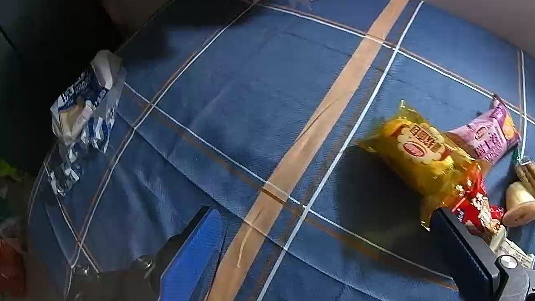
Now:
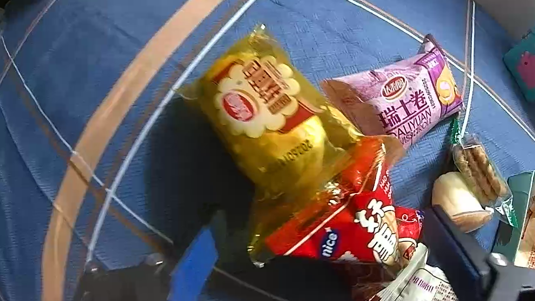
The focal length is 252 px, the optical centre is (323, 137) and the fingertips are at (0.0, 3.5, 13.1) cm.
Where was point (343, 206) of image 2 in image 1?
[464, 198]
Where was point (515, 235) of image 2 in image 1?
out of view
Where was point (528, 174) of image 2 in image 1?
out of view
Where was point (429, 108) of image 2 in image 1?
[500, 143]
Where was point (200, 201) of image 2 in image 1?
[377, 208]
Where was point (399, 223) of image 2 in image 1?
[489, 210]
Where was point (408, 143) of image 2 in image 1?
[490, 165]
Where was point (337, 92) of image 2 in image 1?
[452, 139]
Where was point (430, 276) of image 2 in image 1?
[509, 247]
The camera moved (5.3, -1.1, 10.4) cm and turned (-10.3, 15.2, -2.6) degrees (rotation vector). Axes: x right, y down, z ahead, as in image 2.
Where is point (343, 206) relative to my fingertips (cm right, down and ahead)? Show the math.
In image 1: (464, 198)
Lens distortion: too large to triangulate
Depth by eye ~ 10.2 cm
Right of the camera = (x - centre x) * depth / focal length = (343 - 323) * 10.2 / 252 = 0.8 cm
Down from the camera = (y - centre y) * depth / focal length = (206 - 137) * 10.2 / 252 = 2.8 cm
From the fingertips = (right, down, depth) - fingertips = (0.8, 2.8, 10.2) - (0.0, 3.5, 13.1) = (0.8, -0.7, -2.9) cm
Between the fingers? maybe
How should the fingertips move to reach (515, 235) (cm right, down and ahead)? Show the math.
In image 1: out of view, so can't triangulate
Depth by eye ~ 14.8 cm
Right of the camera ~ 15.5 cm
Down from the camera ~ 7.9 cm
From the fingertips = (right, down, depth) - fingertips = (15.5, 7.9, 14.8) - (0.0, 3.5, 13.1) = (15.5, 4.4, 1.7) cm
Between the fingers? no
